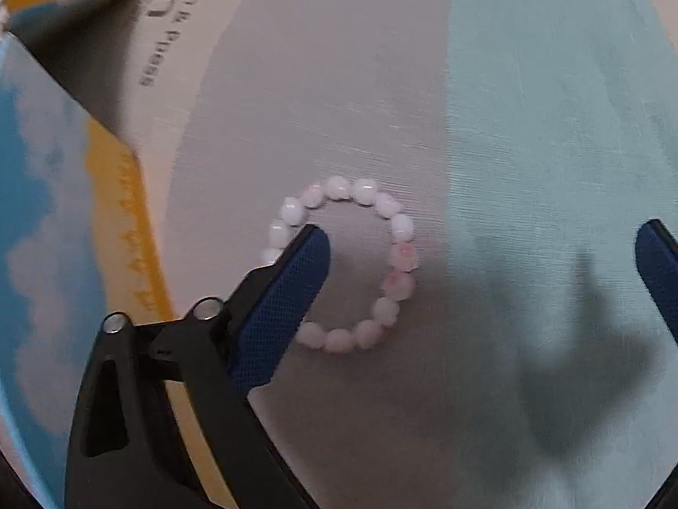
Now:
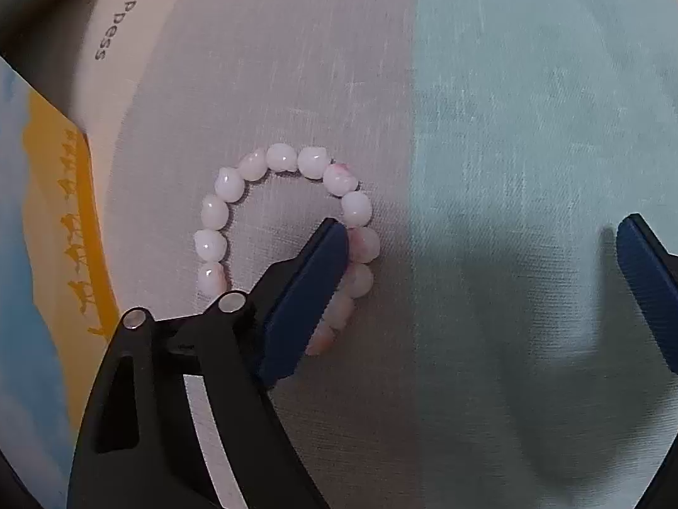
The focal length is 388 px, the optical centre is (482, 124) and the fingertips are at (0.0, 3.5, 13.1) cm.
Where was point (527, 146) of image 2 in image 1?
[542, 183]
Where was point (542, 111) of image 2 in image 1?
[556, 154]
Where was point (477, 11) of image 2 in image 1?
[501, 62]
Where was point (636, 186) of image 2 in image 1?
[631, 218]
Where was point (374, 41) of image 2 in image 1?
[412, 88]
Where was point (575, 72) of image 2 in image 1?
[582, 120]
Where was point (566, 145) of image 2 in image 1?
[575, 183]
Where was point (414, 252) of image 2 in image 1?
[449, 264]
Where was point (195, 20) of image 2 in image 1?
[243, 57]
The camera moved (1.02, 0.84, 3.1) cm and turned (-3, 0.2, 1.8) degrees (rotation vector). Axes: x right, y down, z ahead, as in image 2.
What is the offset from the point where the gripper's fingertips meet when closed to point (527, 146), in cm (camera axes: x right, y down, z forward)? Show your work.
Same point in image 1: (542, 183)
Lens distortion: small
With the camera's turn undone = (542, 183) rotated by (3, -0.2, -1.8) degrees = (542, 160)
Shift in x = 542 - 527 = 15 px
Pixels from centre = 542 - 482 = 60 px
Depth = (focal length * move right - pixels from centre * move ahead) / shift = (388 * 1.02 - 60 * 3.1) / 15 = (395.76 - 186) / 15 = 209.76 / 15 = 14.0 cm
Right of the camera = (x - centre x) * depth / focal length = (527 - 482) * 14.0 / 388 = 1.6 cm
Down from the camera = (y - centre y) * depth / focal length = (146 - 124) * 14.0 / 388 = 0.8 cm
Offset = (right, down, depth) - fingertips = (1.6, 0.8, 14.0) - (0.0, 3.5, 13.1) = (1.6, -2.7, 0.9) cm
Would the fingertips close on that exact spot? no
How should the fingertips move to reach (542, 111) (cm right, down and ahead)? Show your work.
Same point in image 1: (556, 154)
Lens distortion: too large to triangulate
Depth by eye: about 14.8 cm
Right of the camera = (x - centre x) * depth / focal length = (542 - 482) * 14.8 / 388 = 2.3 cm
Down from the camera = (y - centre y) * depth / focal length = (111 - 124) * 14.8 / 388 = -0.5 cm
Offset = (right, down, depth) - fingertips = (2.3, -0.5, 14.8) - (0.0, 3.5, 13.1) = (2.3, -4.0, 1.7) cm
Would the fingertips close on that exact spot? no
